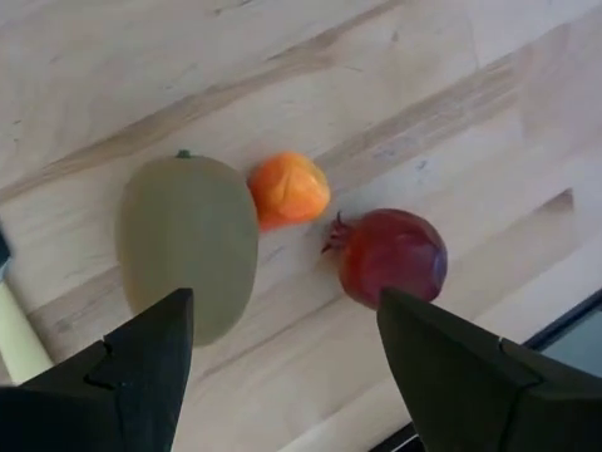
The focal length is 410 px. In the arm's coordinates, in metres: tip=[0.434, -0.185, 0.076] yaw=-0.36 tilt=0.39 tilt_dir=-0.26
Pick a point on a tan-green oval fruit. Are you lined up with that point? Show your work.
Tan-green oval fruit: at (186, 226)
Going straight down, the gripper lands at: (240, 259)
Gap right in the image ≈ -0.018 m
Gap up in the image ≈ 0.014 m
Image right, in the arm's axes = (cos(yaw), sin(yaw)) = (cos(-0.36), sin(-0.36)) = (0.936, -0.352)
Image up, in the arm's axes = (-sin(yaw), cos(yaw)) = (0.352, 0.936)
Move = gap right × image right + gap up × image up = -0.018 × (0.936, -0.352) + 0.014 × (0.352, 0.936) = (-0.012, 0.019) m
Target = tip + move = (0.434, -0.185) + (-0.012, 0.019) = (0.422, -0.166) m
Distance to move = √((-0.012)² + 0.019²) = 0.022 m
Lined up (within 0.02 m)? 0.022 ≥ 0.02, so no
